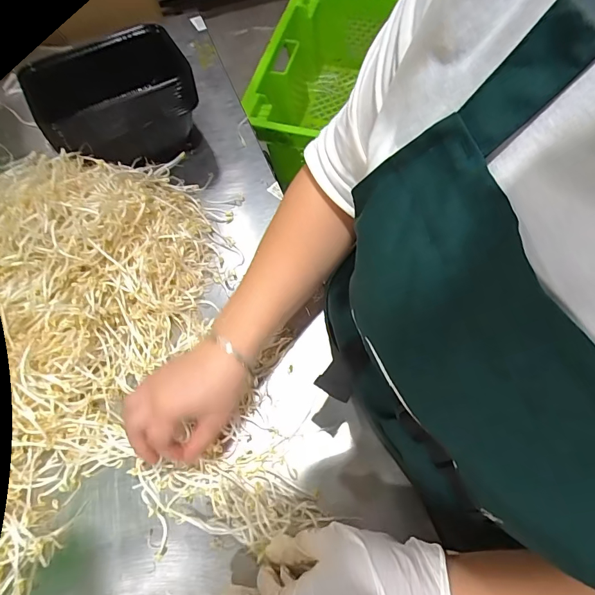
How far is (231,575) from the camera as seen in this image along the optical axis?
1.090 ft

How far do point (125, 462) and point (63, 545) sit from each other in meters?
0.078

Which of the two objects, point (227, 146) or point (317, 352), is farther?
point (227, 146)

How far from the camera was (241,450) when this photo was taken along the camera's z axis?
0.377 metres

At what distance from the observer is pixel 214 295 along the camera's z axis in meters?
0.451

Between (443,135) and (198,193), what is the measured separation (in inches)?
14.85

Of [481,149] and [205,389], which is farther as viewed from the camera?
[205,389]

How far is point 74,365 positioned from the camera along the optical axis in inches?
15.57

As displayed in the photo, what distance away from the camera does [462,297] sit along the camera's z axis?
0.624ft

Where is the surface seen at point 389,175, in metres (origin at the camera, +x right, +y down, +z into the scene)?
(0.054, -0.072, 0.237)

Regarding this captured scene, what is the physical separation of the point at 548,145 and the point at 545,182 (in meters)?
0.016

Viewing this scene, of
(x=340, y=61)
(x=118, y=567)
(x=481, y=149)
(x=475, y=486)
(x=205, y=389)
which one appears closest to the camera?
(x=481, y=149)

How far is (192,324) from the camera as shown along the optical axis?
1.398 feet

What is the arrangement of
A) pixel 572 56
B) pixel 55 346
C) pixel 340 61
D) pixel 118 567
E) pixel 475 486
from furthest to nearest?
pixel 340 61, pixel 55 346, pixel 118 567, pixel 475 486, pixel 572 56

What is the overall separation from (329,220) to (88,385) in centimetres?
28.5

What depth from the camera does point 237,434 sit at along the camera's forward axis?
0.379 meters

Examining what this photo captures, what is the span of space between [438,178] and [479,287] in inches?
2.44

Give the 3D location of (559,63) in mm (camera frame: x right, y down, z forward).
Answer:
(107, -95, 162)

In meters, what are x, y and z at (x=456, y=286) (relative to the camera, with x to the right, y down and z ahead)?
(0.077, -0.005, 0.192)

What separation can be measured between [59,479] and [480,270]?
40.1 centimetres

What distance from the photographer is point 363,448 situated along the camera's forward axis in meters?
0.378

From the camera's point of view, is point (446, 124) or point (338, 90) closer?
point (446, 124)

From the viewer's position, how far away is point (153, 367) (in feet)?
1.317
